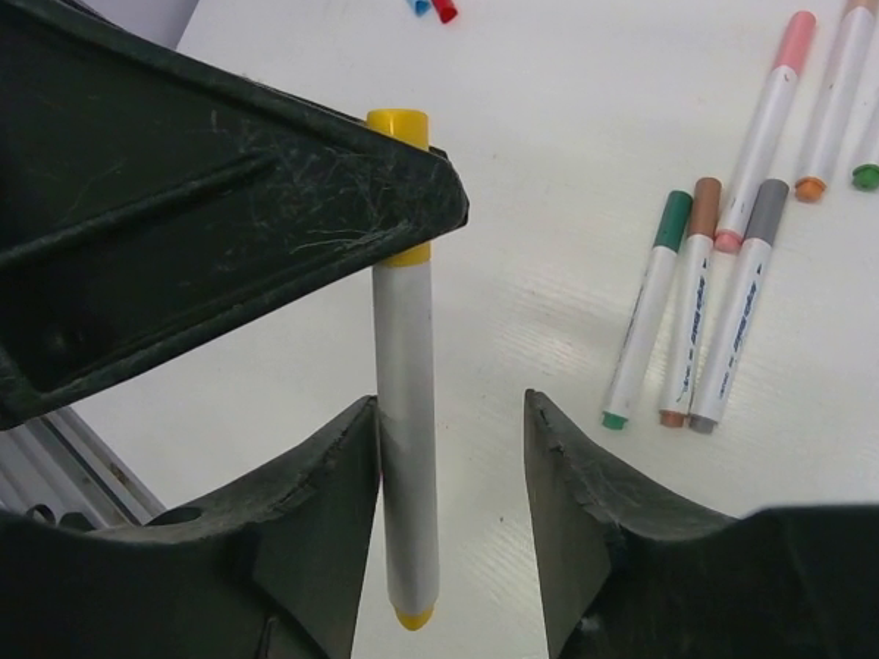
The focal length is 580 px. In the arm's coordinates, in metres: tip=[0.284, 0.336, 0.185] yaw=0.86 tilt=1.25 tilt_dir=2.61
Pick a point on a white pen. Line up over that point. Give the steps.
White pen: at (405, 430)
Going straight down, the gripper lands at: (452, 407)
Error right in the picture ≈ 0.000 m
Error up in the picture ≈ -0.009 m
Picture right, in the arm's axes = (cos(yaw), sin(yaw)) = (cos(0.86), sin(0.86)) = (0.652, 0.758)
Picture up, in the arm's axes = (-sin(yaw), cos(yaw)) = (-0.758, 0.652)
Move = error right × picture right + error up × picture up = 0.000 × (0.652, 0.758) + (-0.009) × (-0.758, 0.652) = (0.007, -0.006) m
Target = tip + move = (0.284, 0.336) + (0.007, -0.006) = (0.291, 0.330) m
Distance to move = √(0.007² + (-0.006)²) = 0.009 m
Lined up before the move (within 0.02 m)? 0.009 < 0.02, so yes
